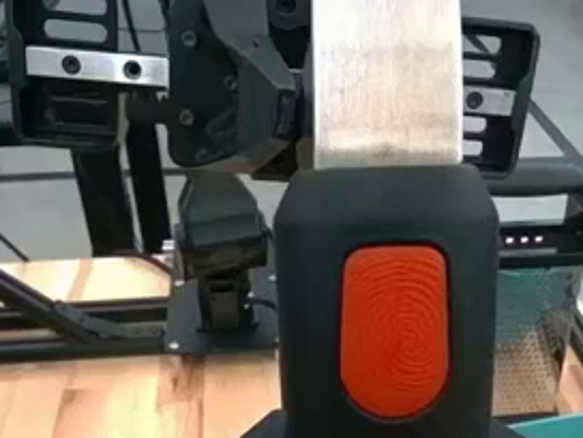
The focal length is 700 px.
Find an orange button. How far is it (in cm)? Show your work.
Position in the image: (395, 308)
Edges: (395, 245), (395, 417)
Size in the image = 417 − 245 = 172 px
Actual size ≈ 2.0 cm
Depth = focal length × actual size ÷ size in the image = 700 × 2.0 ÷ 172 = 8.1 cm
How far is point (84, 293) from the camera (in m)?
0.791
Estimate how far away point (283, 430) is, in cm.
9.5
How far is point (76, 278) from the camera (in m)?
0.815
